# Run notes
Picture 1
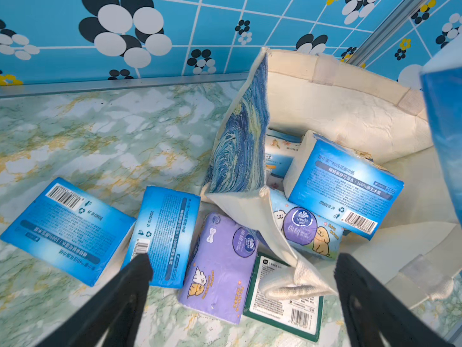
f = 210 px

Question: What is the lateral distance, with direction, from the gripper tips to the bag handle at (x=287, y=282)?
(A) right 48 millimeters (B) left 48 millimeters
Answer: (A) right 48 millimeters

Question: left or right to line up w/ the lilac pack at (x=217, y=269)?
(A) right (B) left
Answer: (B) left

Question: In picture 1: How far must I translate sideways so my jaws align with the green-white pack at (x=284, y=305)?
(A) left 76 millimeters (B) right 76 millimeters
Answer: (B) right 76 millimeters

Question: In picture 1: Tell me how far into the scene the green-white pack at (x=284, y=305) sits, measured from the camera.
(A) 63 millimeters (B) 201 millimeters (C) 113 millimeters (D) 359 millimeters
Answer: (D) 359 millimeters

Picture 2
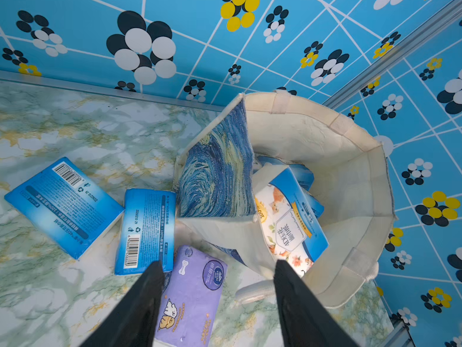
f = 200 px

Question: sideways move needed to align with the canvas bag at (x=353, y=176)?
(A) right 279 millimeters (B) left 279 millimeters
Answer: (A) right 279 millimeters

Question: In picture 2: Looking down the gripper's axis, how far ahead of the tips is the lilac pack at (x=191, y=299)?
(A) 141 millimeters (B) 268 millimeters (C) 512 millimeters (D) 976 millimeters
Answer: (A) 141 millimeters

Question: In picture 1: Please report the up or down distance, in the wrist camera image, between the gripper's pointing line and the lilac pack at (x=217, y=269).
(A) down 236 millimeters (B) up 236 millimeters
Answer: (A) down 236 millimeters

